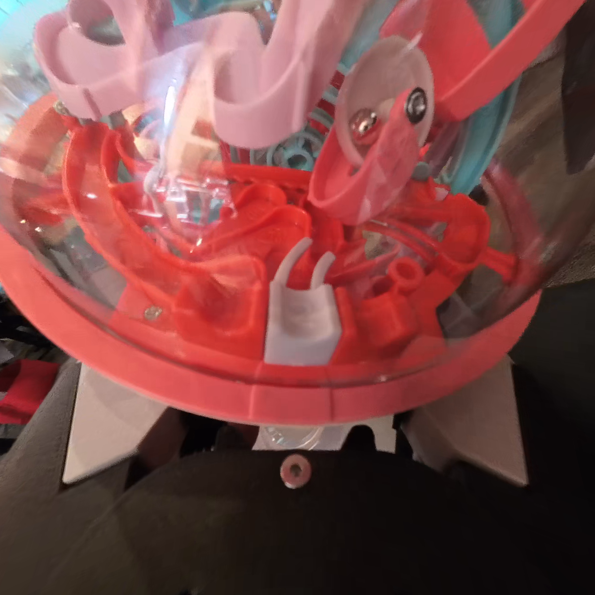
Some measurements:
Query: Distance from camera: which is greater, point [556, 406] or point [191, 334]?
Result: Point [556, 406]
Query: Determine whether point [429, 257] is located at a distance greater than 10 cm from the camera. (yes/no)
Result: No
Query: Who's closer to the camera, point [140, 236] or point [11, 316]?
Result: Point [140, 236]
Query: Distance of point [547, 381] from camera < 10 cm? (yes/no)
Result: No
